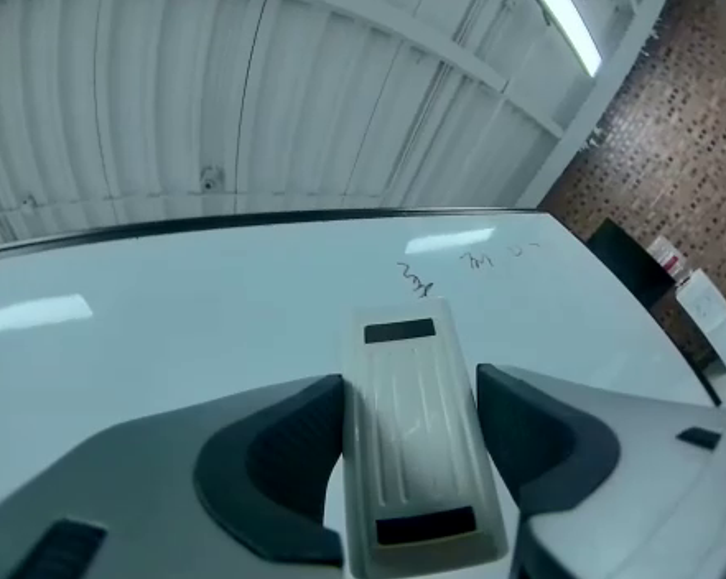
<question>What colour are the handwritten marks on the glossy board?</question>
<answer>Black or very dark</answer>
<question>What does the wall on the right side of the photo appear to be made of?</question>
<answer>The wall on the right appears to be made of brick.</answer>
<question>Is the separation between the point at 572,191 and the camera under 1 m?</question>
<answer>No.</answer>
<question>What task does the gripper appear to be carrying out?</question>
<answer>The gripper appears to be erasing marks from a whiteboard.</answer>
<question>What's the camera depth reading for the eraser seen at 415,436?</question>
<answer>0.08 m.</answer>
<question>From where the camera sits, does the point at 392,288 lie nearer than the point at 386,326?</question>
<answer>No.</answer>
